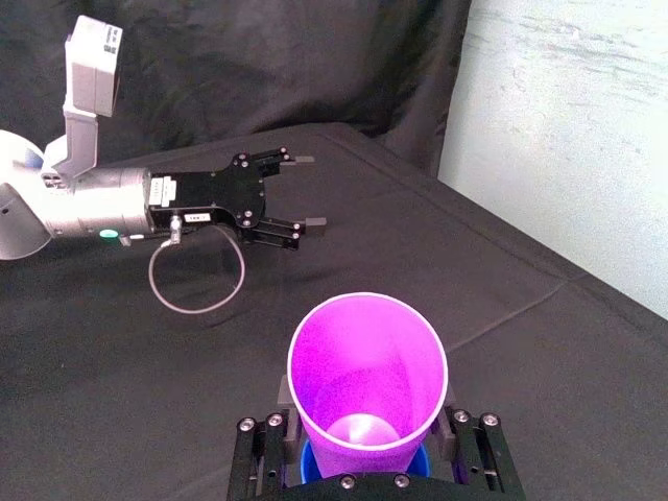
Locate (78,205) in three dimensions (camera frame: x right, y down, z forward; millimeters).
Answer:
(-204, -41, 321)

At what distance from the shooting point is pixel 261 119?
783mm

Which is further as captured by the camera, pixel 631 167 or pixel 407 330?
pixel 631 167

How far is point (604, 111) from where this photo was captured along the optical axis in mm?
646

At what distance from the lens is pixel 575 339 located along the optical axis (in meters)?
0.39

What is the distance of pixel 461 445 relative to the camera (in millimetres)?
147

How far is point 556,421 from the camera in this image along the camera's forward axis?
1.050 ft

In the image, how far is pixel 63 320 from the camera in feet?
1.35

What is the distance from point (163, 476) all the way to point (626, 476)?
32.7 centimetres

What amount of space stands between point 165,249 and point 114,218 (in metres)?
0.17

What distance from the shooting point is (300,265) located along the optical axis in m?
0.48

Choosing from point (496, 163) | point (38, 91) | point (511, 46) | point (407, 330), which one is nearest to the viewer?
point (407, 330)

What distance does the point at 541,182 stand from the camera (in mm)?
788

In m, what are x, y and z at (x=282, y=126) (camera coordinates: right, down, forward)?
(-0.109, -0.256, 0.807)

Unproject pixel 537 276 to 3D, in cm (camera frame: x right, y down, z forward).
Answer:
(22.3, 2.1, 45.8)

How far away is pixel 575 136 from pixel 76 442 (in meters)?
0.80

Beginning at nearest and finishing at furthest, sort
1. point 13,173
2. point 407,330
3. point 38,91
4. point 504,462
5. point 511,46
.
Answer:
point 504,462
point 407,330
point 13,173
point 38,91
point 511,46

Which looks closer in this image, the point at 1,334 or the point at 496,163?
the point at 1,334

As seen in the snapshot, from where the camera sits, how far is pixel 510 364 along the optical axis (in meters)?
0.36

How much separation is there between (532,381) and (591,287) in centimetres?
15.8

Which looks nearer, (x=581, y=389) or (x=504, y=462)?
(x=504, y=462)

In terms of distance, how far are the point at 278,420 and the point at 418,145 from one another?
83.1 cm

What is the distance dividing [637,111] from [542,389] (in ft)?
1.65
